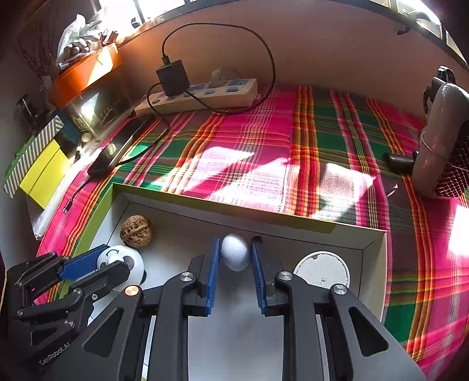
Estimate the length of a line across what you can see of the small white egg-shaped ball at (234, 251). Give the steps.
Real size: about 2.6 cm
Edge pixels: (229, 233), (240, 271)
Size in the image = sqrt((240 - 229)^2 + (271 - 233)^2) = 40 px
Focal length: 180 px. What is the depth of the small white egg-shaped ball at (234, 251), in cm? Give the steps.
Depth = focal length * real size / size in the image = 180 * 2.6 / 40 = 11.7 cm
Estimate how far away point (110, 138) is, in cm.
32.8
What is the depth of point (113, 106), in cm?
38.0
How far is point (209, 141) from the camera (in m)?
0.221
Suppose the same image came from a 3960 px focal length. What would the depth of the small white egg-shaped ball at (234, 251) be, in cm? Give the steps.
Depth = focal length * real size / size in the image = 3960 * 2.6 / 40 = 257.4 cm
